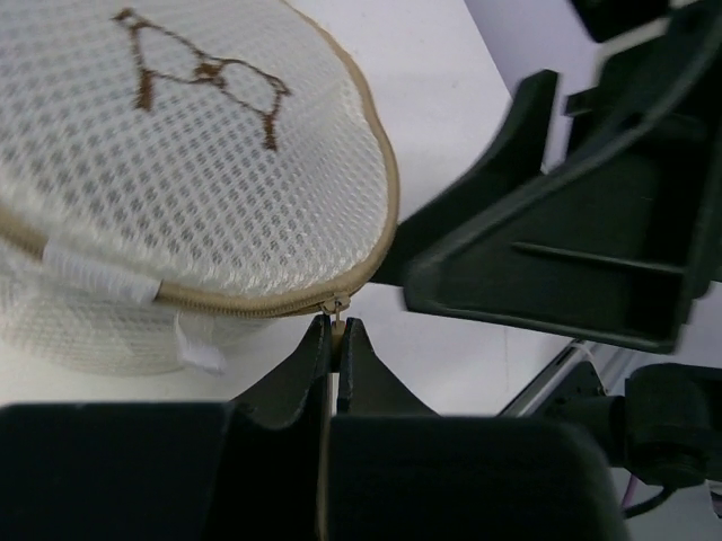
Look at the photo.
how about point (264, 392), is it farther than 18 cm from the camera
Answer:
No.
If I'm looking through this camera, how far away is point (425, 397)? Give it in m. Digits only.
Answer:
0.360
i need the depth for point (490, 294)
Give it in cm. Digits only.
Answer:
12.9
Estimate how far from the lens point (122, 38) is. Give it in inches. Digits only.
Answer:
5.0
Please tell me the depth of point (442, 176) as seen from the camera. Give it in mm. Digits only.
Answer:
461
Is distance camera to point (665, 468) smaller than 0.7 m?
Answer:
Yes.
